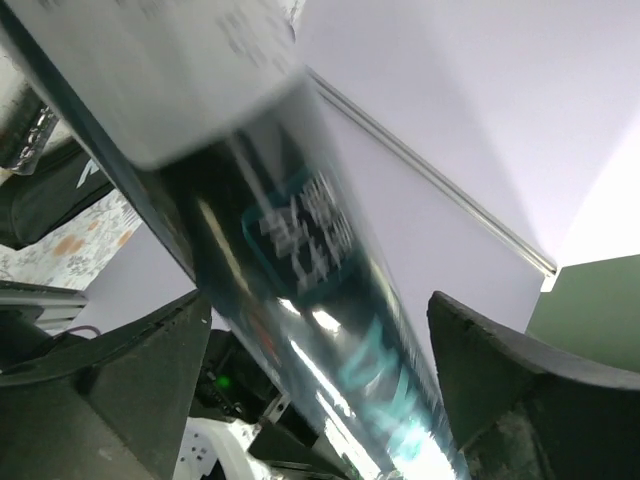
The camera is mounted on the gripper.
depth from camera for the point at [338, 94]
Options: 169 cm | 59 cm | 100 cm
100 cm
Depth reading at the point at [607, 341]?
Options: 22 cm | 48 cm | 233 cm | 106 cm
233 cm
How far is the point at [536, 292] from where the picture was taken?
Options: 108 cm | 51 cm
108 cm
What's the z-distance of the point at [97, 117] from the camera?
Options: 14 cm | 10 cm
10 cm
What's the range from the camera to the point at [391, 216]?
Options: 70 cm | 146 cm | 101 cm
101 cm
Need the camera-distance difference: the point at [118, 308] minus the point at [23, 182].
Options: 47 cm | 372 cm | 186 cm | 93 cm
47 cm
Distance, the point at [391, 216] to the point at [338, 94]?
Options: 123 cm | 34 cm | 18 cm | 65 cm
34 cm
